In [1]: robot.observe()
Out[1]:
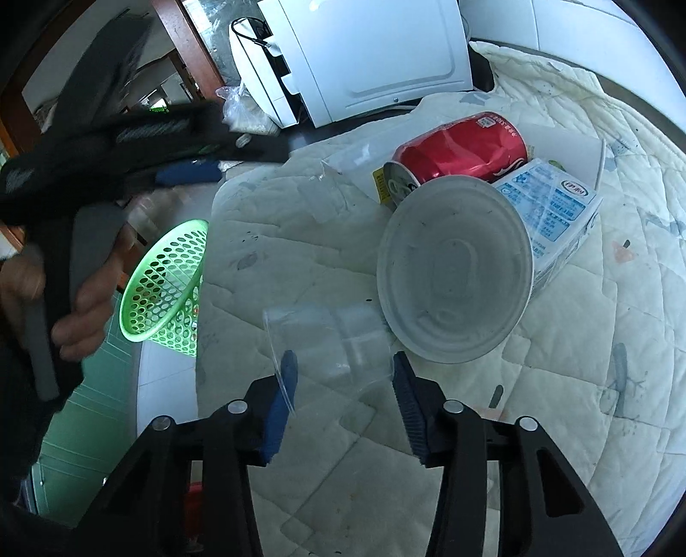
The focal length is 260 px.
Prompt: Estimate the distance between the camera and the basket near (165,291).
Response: 52.5 centimeters

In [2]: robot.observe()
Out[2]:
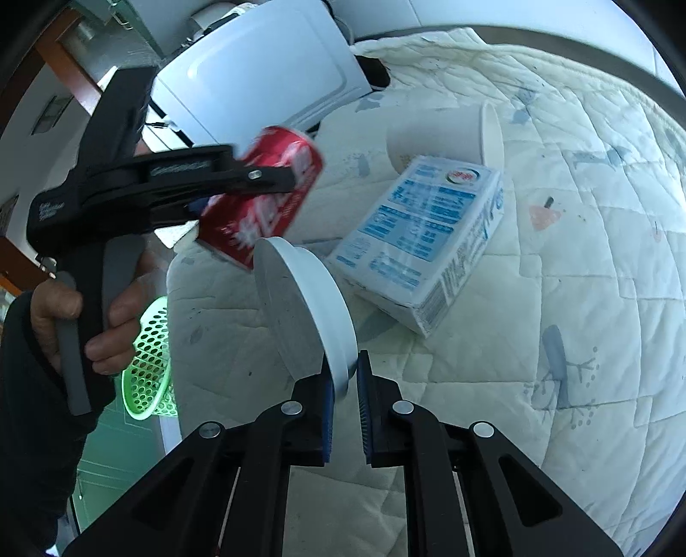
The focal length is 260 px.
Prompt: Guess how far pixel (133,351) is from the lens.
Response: 13.2 centimeters

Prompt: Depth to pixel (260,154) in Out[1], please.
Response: 12.1 centimeters

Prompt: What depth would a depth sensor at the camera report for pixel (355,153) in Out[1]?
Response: 27.9 centimeters

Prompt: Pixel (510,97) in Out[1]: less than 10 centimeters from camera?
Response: no

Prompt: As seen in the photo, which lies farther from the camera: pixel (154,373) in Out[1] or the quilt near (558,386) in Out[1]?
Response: pixel (154,373) in Out[1]

